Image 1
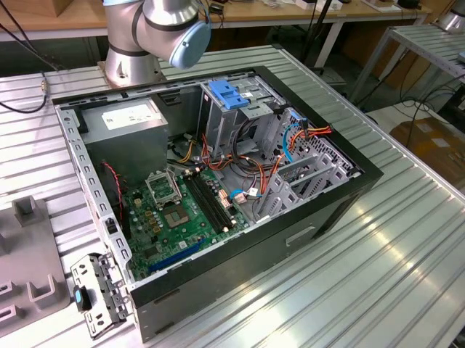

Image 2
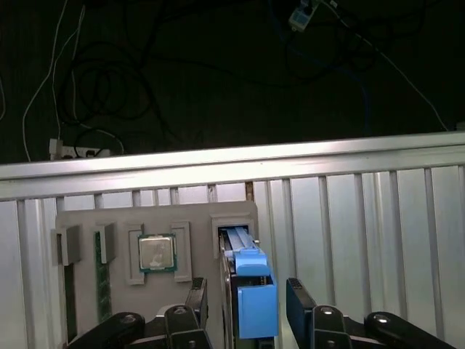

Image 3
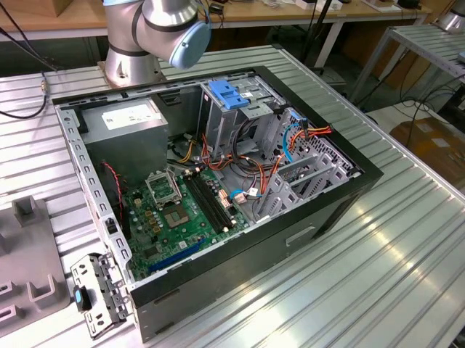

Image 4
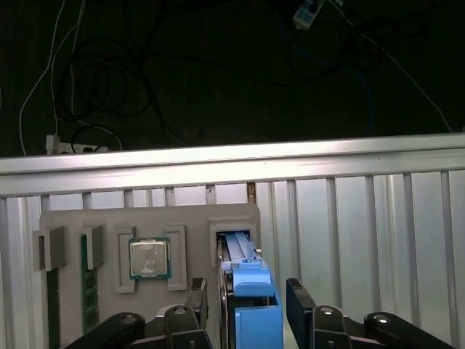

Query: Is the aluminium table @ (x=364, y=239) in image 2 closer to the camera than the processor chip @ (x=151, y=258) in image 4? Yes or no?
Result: No.
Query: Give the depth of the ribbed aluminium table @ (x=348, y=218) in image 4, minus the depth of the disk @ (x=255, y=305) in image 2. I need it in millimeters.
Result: 140 mm.
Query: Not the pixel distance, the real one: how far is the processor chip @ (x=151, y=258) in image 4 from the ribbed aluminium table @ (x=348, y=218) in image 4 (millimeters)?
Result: About 194 mm.
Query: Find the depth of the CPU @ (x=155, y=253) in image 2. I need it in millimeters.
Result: About 280 mm.
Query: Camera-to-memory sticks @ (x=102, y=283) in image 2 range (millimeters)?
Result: About 274 mm.
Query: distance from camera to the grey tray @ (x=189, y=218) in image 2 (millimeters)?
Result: About 293 mm.
